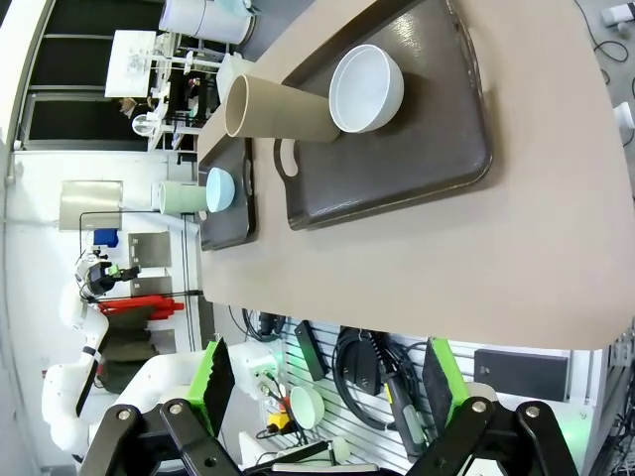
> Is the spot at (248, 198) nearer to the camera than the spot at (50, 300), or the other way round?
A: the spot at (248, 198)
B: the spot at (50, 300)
A
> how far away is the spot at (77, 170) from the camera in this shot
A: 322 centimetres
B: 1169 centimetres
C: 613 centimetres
A
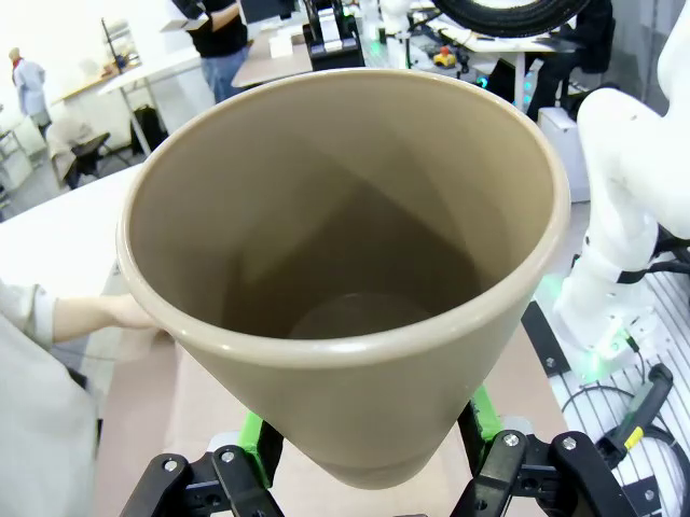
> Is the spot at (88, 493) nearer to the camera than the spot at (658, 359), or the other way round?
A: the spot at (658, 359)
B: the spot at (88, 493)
B
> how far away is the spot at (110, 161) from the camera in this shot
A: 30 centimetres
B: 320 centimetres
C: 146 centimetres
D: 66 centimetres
B
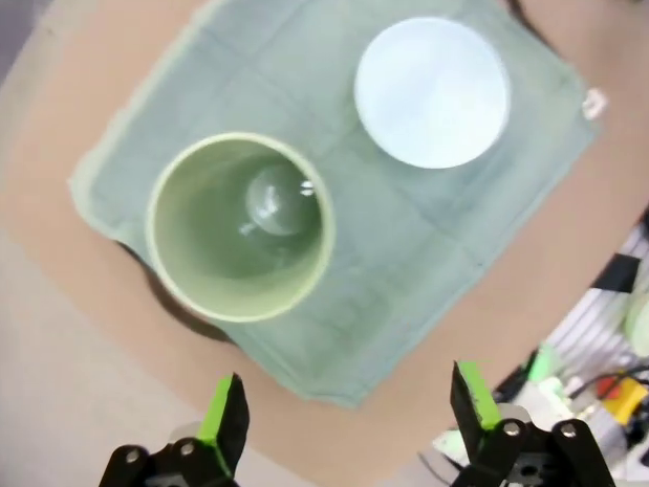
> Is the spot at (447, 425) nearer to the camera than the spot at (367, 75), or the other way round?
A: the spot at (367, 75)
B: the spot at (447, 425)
A
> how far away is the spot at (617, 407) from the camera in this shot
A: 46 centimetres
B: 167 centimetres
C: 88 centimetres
A
